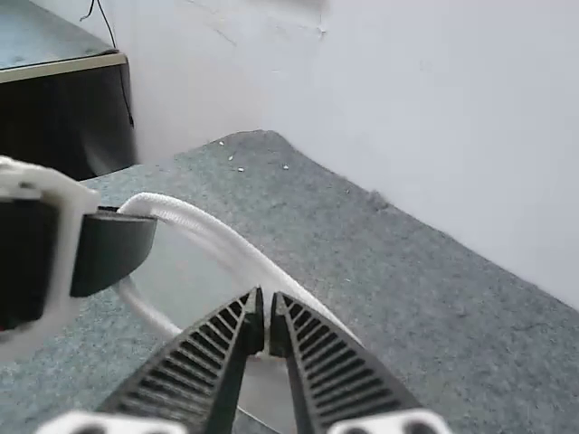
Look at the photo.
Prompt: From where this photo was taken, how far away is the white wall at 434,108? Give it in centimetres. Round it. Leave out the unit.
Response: 46

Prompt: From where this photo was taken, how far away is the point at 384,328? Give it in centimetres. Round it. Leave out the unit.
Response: 35

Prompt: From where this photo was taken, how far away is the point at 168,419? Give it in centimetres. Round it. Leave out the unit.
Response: 8

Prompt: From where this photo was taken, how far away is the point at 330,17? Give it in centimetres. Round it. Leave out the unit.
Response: 53

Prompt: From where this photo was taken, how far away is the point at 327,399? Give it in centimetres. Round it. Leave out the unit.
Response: 9

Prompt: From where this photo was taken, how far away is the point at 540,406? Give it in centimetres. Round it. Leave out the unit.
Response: 30

